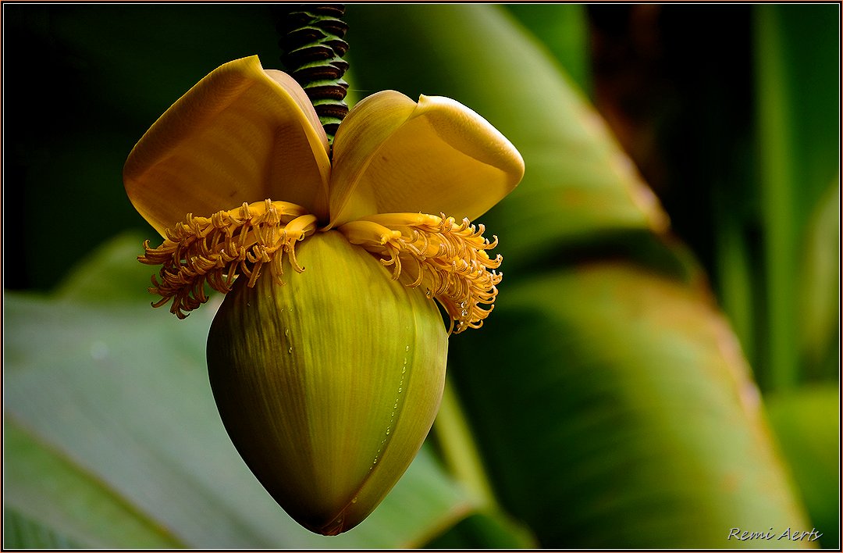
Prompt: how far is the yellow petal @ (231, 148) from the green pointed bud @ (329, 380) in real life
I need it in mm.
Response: Close to 138 millimeters.

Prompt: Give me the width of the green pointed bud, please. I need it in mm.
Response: It measures about 119 millimeters.

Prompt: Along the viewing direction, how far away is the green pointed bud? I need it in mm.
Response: Around 576 millimeters.

